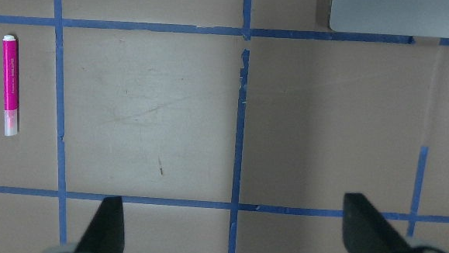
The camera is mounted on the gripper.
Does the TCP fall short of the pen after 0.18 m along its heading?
yes
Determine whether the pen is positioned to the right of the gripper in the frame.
no
